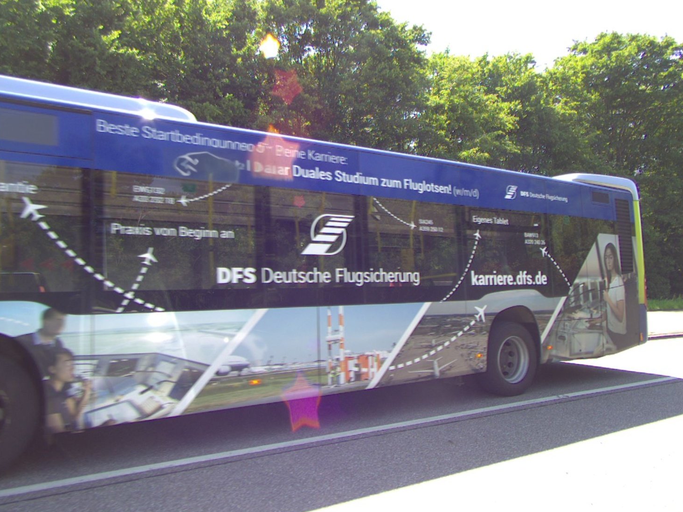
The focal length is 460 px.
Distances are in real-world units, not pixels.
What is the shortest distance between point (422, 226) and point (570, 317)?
2.86 metres

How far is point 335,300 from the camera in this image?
4737 millimetres

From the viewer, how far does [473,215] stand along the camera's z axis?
8.66 metres

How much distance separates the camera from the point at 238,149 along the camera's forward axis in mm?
4322

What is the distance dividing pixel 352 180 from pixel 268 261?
131 cm

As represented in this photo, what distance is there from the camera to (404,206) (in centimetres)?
526

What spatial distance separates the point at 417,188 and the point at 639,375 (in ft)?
15.6

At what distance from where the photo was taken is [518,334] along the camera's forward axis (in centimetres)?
631

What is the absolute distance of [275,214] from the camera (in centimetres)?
690

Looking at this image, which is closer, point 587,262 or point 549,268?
point 587,262

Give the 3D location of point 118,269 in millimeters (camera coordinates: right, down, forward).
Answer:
(-1828, 103, 3628)

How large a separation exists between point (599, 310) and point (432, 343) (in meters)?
3.43

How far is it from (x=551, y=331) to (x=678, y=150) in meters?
35.4

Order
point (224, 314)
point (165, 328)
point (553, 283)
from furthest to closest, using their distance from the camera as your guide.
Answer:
point (553, 283)
point (224, 314)
point (165, 328)

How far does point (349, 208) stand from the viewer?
592 cm

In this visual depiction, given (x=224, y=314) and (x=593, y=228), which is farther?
(x=593, y=228)

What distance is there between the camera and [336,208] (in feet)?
23.4

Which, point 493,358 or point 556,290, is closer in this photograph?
point 493,358

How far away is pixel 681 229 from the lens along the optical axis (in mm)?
36126

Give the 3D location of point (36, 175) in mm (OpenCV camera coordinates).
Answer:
(-3432, -869, 4932)

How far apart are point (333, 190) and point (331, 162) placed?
0.29 meters

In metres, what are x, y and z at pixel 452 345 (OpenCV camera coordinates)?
(1.32, 1.04, 5.60)

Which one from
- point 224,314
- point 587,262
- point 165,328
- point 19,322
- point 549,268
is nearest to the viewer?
point 19,322
